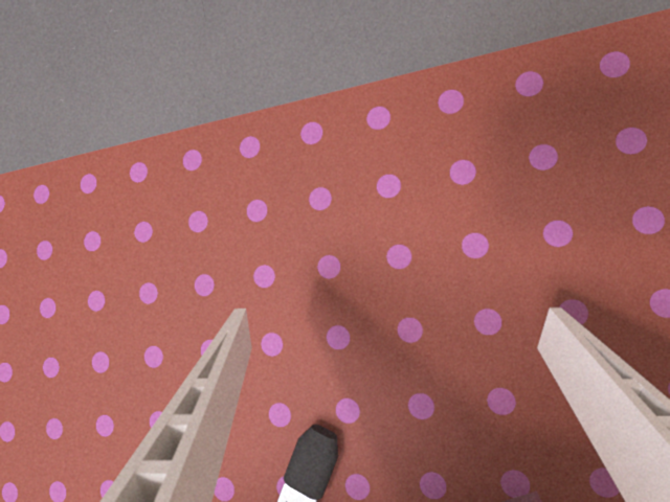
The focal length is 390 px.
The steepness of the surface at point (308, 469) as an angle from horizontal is 0 degrees.
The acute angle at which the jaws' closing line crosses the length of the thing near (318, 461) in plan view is 68 degrees.
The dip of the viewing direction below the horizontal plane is 76 degrees.
